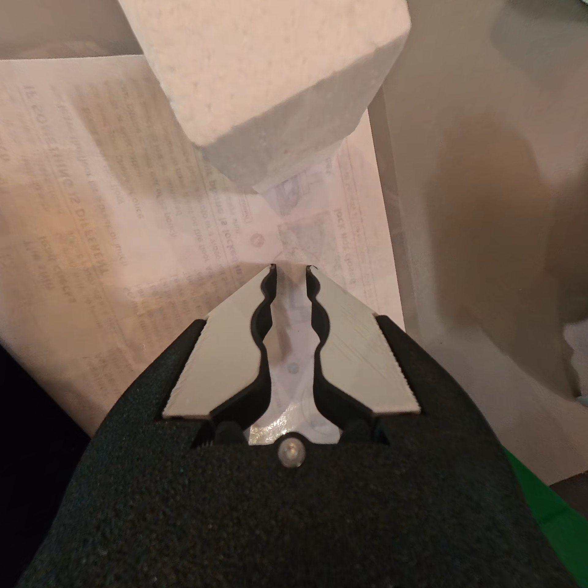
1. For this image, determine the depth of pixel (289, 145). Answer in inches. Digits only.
3.0
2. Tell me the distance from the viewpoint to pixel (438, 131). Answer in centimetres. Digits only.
13.5
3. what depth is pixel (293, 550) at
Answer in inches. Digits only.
1.6
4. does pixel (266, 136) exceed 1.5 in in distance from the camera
yes
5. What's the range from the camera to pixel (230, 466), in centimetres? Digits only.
4.9
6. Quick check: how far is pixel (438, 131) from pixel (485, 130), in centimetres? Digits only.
2.5
